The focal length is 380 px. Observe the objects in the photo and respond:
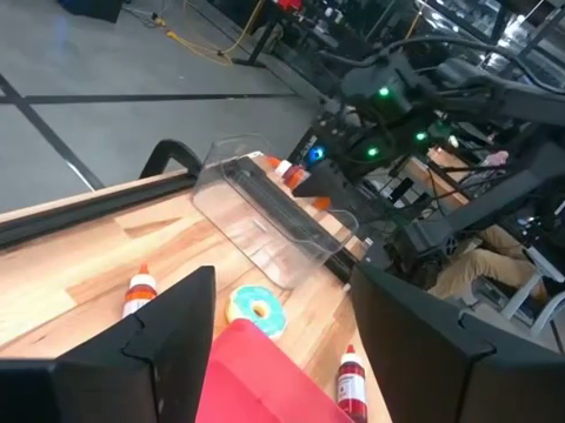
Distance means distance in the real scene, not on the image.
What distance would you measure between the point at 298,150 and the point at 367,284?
251.5 centimetres

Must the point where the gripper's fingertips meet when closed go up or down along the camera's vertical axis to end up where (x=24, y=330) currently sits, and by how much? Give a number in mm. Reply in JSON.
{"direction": "down", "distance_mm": 90}

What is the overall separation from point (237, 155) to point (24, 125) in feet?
5.312

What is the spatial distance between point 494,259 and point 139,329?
8.391 feet

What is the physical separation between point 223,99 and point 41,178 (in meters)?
2.180

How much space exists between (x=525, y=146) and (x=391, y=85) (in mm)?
303

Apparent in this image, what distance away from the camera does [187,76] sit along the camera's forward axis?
11.330 feet

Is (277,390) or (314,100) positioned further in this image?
(314,100)

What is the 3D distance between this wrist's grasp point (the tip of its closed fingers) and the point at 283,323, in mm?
406

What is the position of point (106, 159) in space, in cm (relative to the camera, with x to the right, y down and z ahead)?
(-93.2, -27.7, 195.1)

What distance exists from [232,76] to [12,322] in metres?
4.147

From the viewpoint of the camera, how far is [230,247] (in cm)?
59.5

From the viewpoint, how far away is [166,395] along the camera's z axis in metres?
0.062

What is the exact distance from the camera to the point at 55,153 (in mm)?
1768

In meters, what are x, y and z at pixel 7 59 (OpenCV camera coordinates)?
(-1.611, -0.895, 2.106)

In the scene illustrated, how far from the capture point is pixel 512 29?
380.8 cm

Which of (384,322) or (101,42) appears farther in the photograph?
(101,42)

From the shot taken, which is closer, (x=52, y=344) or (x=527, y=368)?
(x=527, y=368)

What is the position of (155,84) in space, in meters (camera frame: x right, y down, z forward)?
(-1.010, -1.016, 2.967)

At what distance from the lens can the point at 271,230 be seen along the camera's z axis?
0.629m

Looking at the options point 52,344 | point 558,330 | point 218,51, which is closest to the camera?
point 52,344

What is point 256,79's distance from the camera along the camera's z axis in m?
4.578

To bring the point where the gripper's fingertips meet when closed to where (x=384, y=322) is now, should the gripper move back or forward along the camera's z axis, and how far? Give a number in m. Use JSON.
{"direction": "back", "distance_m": 0.023}

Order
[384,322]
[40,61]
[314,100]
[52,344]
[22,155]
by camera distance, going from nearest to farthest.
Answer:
[384,322] → [52,344] → [22,155] → [40,61] → [314,100]

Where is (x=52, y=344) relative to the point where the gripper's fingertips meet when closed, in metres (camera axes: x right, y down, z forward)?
(-0.217, 0.105, 0.227)

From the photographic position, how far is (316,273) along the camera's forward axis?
2.228ft

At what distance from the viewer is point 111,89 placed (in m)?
2.522
